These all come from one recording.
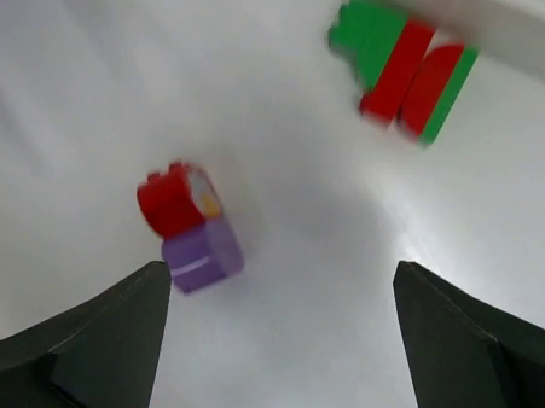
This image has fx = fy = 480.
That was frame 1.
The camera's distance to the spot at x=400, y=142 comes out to 32.3 cm.
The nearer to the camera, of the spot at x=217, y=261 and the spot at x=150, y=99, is the spot at x=217, y=261.
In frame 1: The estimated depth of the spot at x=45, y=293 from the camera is 36.2 cm.
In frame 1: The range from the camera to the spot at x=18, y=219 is 36.7 cm.
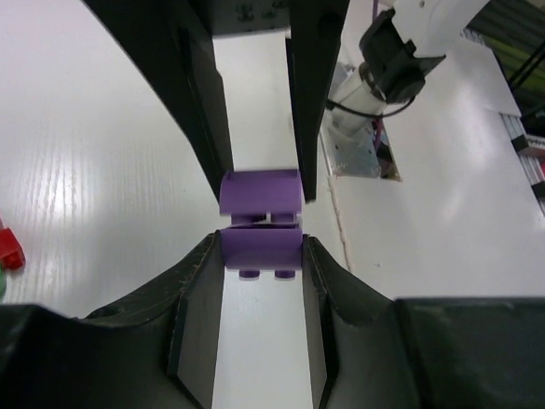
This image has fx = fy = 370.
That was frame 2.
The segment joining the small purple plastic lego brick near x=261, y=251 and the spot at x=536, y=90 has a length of 386.2 cm.
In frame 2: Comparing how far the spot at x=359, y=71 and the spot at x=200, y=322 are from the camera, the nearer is the spot at x=200, y=322.
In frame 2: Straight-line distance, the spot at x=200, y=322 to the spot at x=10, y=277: 25.6 cm.
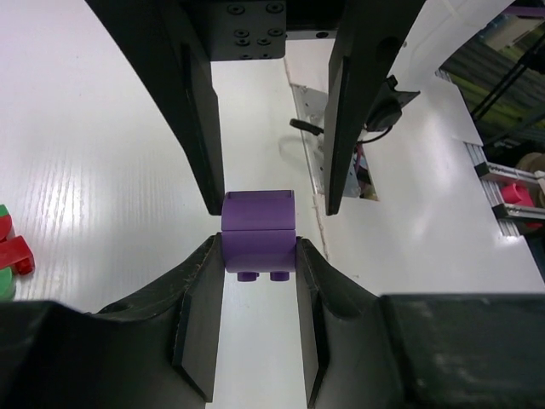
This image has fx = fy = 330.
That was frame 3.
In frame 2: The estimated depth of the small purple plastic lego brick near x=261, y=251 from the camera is 14.5 cm.
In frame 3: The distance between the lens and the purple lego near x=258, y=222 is 14.3 cm.
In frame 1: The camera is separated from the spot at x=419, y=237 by 32.0 cm.
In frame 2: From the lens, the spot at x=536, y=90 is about 308.1 cm away.
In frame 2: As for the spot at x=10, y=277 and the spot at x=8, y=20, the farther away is the spot at x=8, y=20.
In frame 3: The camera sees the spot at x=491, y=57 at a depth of 419.5 cm.
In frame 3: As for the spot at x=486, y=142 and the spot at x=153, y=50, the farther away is the spot at x=486, y=142.
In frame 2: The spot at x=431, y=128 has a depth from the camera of 62.8 cm.
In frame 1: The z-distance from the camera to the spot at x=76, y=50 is 36.2 cm.
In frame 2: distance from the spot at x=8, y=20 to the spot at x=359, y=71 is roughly 38.0 cm
